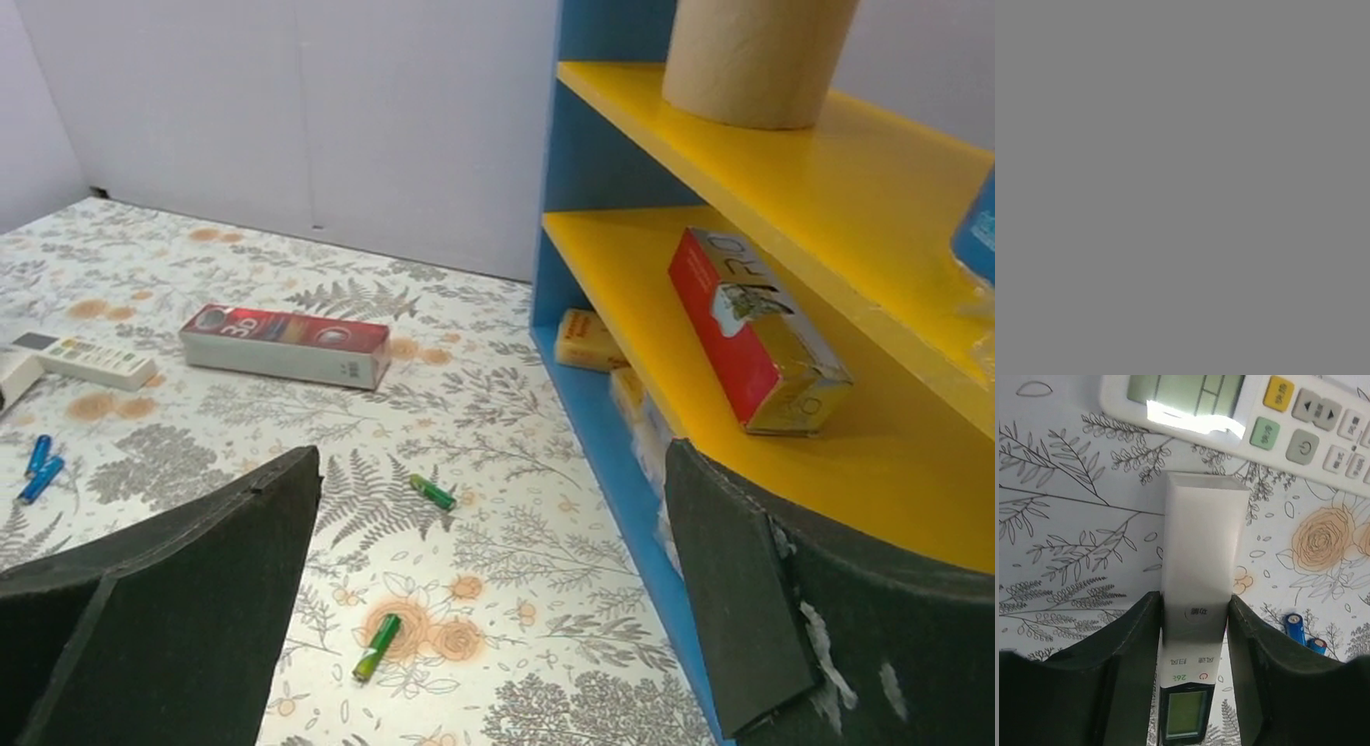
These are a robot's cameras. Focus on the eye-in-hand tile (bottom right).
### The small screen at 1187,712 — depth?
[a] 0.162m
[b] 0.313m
a

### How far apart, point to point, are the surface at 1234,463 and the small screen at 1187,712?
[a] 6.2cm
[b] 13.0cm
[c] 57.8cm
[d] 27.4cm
b

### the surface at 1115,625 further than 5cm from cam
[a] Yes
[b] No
a

